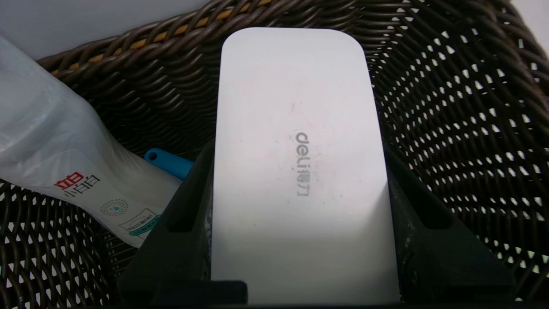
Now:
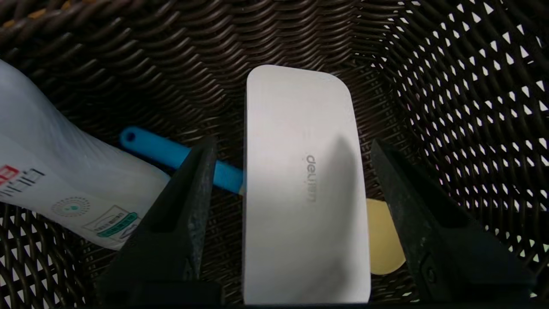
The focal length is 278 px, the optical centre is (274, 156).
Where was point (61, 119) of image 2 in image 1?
[111, 138]
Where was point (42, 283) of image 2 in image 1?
[75, 280]
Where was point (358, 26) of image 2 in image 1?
hidden
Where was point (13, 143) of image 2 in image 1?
[82, 156]
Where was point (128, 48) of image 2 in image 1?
[160, 81]
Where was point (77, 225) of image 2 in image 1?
[115, 224]
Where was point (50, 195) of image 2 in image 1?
[100, 197]
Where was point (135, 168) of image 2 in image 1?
[162, 177]
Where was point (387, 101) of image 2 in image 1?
hidden
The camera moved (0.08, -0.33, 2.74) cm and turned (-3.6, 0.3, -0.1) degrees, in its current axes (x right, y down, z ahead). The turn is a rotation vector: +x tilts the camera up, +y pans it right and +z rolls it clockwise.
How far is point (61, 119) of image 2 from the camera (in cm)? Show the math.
Same point in image 1: (111, 138)
Lens distortion: small
With the camera's turn undone = (111, 138) rotated by (3.6, -0.3, 0.1) degrees = (108, 120)
Disparity in x = 108 - 61 = 47 px
Pixels from centre = 108 - 274 = -166 px
Depth = (focal length × move right - pixels from centre × move ahead) / disparity = (278 × 0.08 - (-166) × 2.74) / 47 = (22.24 - (-454.84)) / 47 = 477.08 / 47 = 10.2 cm
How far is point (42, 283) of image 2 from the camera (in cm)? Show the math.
Same point in image 1: (75, 280)
Lens distortion: small
With the camera's turn undone = (75, 280) rotated by (3.6, -0.3, 0.1) degrees = (78, 260)
Disparity in x = 78 - 42 = 36 px
Pixels from centre = 78 - 274 = -196 px
Depth = (focal length × move right - pixels from centre × move ahead) / disparity = (278 × 0.08 - (-196) × 2.74) / 36 = (22.24 - (-537.04)) / 36 = 559.28 / 36 = 15.5 cm
